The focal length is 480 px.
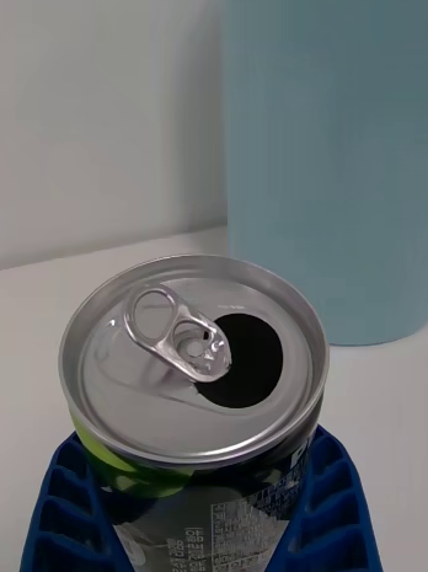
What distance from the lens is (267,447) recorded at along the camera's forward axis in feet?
0.301

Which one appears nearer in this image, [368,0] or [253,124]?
[368,0]

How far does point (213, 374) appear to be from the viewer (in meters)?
0.103

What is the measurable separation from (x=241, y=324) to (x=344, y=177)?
0.144 metres

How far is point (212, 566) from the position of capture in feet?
0.367

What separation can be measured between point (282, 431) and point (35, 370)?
232mm

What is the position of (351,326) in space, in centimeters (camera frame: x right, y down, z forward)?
(8.0, 2.4, 28.5)

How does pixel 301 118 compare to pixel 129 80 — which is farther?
pixel 129 80

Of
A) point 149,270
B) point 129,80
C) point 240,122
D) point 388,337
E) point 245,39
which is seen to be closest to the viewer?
point 149,270

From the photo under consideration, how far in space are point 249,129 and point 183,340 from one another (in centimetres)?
16.7

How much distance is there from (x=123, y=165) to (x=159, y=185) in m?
0.033

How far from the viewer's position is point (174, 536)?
104mm

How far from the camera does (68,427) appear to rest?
0.254 m

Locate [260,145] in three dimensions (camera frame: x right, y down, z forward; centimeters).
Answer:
(2.3, -7.1, 24.4)

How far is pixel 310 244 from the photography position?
25.8cm

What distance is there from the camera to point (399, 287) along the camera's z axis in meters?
0.270

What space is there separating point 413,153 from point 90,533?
0.202 m

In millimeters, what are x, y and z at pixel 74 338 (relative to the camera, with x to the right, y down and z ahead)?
(-32, 12, 110)

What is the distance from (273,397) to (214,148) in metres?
0.311

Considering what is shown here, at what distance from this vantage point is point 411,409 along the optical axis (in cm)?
25.7

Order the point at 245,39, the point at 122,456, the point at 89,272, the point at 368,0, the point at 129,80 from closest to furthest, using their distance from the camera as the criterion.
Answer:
the point at 122,456 < the point at 368,0 < the point at 245,39 < the point at 129,80 < the point at 89,272

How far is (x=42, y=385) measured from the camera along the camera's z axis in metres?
0.280

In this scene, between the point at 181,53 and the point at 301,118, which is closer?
the point at 301,118
